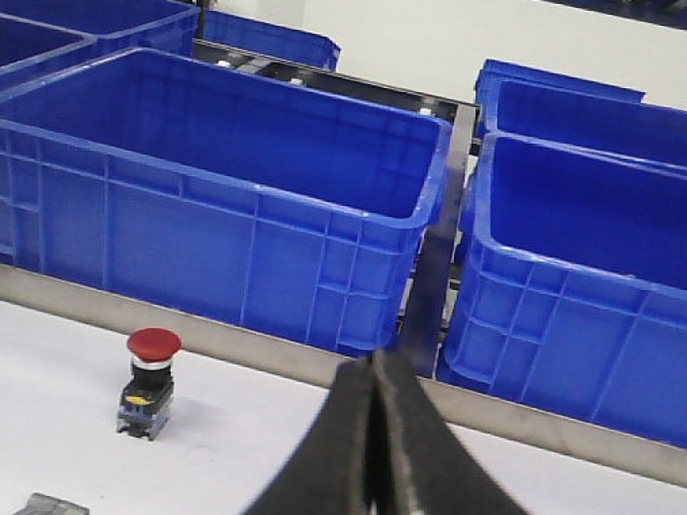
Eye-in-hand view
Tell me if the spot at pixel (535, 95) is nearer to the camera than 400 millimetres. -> No.
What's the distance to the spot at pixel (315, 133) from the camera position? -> 860 millimetres.
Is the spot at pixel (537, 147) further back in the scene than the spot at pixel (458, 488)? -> Yes.
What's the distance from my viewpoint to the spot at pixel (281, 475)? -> 80 millimetres.
